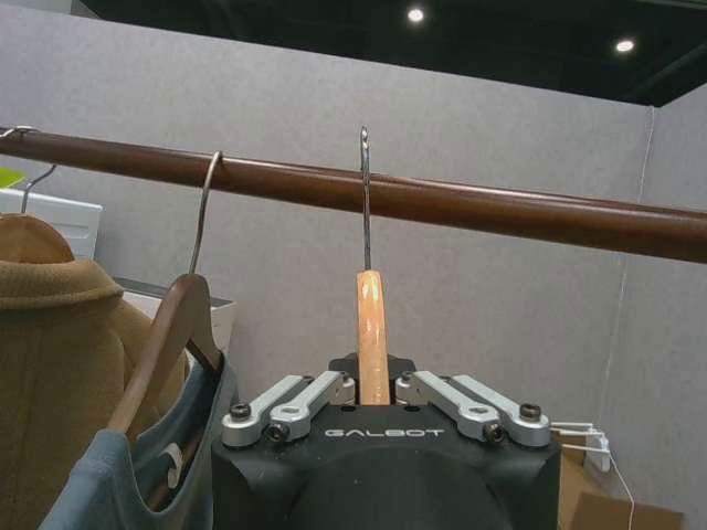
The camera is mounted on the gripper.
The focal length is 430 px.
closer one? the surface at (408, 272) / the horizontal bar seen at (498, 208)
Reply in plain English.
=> It's the horizontal bar seen at (498, 208).
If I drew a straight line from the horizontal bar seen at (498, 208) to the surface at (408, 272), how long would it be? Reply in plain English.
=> 5.6 ft
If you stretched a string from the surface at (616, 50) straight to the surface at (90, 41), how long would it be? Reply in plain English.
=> Roughly 13.5 ft in a straight line.
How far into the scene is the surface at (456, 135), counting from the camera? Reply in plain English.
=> It's about 6.1 ft away.
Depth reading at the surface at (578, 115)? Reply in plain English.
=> Maybe 5.9 ft.
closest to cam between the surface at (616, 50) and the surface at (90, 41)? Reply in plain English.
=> The closer one is the surface at (90, 41).
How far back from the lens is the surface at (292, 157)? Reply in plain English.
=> It's 6.3 ft away.
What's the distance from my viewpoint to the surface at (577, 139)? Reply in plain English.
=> Roughly 6.0 ft from the viewpoint.
